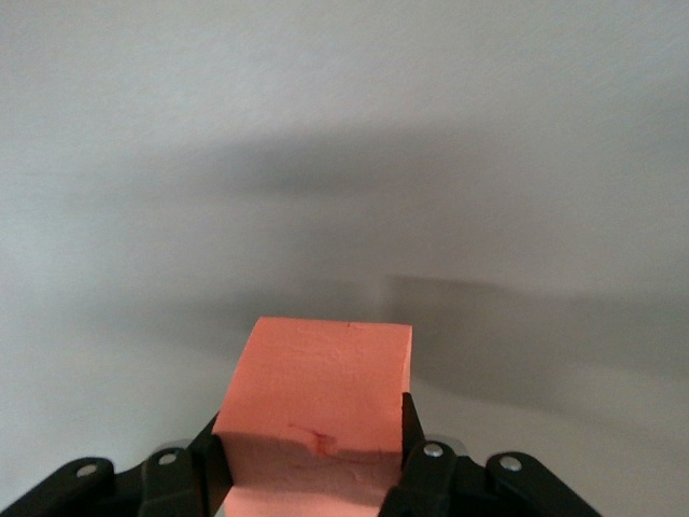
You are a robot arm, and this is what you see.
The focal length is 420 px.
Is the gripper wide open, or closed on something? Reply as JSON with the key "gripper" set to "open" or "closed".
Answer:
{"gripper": "closed"}
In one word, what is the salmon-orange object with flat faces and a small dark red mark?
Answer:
Block
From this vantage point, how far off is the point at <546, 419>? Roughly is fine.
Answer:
232 millimeters
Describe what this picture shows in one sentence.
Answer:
A salmon-orange block with a small red mark sits between two black gripper fingers, in front of a plain pale grey surface with soft shadows.
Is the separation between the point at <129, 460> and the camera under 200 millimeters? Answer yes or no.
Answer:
No
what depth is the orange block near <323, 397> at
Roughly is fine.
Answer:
147 millimeters
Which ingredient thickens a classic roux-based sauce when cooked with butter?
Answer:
Flour
